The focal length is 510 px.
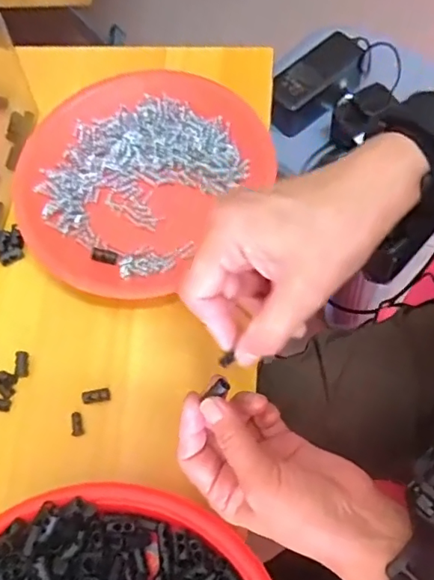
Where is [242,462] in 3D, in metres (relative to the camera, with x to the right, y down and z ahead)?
(0.014, 0.096, 0.275)

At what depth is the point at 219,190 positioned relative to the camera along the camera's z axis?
422 millimetres

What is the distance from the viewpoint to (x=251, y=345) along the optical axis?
275 millimetres

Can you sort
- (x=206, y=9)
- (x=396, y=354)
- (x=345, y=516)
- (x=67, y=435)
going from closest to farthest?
(x=345, y=516)
(x=67, y=435)
(x=396, y=354)
(x=206, y=9)

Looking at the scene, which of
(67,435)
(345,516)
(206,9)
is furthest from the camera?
(206,9)

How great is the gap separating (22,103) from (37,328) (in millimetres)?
201

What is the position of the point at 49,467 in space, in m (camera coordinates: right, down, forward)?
(-0.114, 0.123, 0.351)

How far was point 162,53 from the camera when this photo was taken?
0.503 m

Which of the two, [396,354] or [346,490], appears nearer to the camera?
[346,490]

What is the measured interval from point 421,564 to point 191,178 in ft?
1.058

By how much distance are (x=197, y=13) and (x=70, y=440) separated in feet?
4.258

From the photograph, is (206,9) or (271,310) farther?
(206,9)

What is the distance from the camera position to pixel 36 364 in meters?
0.387

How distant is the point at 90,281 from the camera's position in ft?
1.266

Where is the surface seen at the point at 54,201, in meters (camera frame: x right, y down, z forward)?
(-0.124, -0.066, 0.429)

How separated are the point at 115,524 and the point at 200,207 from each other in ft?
0.793

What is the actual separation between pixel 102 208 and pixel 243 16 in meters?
1.147

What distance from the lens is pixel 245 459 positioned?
27.5 cm

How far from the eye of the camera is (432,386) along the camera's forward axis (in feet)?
1.358

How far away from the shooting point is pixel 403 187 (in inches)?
9.95

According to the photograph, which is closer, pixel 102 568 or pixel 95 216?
pixel 102 568

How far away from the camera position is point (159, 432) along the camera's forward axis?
36.3 cm

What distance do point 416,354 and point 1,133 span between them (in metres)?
0.397
